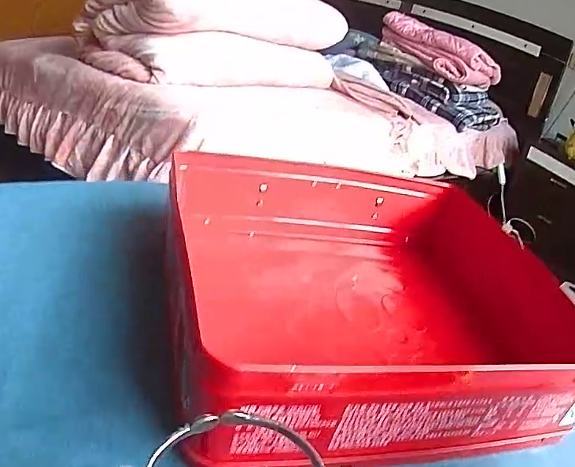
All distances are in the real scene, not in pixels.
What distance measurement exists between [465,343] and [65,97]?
1.270 meters

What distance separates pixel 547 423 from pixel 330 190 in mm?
241

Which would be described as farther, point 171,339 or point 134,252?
point 134,252

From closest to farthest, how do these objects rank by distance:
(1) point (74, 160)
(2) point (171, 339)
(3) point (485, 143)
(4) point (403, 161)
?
(2) point (171, 339)
(1) point (74, 160)
(4) point (403, 161)
(3) point (485, 143)

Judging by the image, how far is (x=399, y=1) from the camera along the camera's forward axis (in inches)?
103.77

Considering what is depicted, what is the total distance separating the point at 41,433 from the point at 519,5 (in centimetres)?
281.0

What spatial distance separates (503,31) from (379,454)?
104.26 inches

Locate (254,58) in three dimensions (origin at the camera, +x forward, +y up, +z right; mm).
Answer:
(1229, 471, -76)

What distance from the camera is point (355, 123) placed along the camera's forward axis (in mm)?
1293

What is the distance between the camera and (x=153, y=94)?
102.7 cm

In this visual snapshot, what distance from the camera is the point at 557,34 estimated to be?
2105 mm

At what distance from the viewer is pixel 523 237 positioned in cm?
208.5

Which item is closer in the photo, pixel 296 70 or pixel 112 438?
pixel 112 438

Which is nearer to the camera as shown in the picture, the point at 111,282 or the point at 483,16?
the point at 111,282

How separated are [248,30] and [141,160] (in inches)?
18.56

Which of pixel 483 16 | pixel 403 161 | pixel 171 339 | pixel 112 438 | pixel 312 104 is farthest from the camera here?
pixel 483 16

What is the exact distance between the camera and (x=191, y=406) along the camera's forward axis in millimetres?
185

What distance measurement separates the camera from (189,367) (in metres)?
0.187

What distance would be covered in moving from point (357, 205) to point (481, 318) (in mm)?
137

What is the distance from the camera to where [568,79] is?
2.129m

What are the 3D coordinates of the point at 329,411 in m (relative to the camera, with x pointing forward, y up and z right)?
(0.183, -0.070, 0.018)

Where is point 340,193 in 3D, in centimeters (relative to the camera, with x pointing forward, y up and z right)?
(40.1, 3.4, 4.4)

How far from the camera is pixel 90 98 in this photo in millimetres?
1153
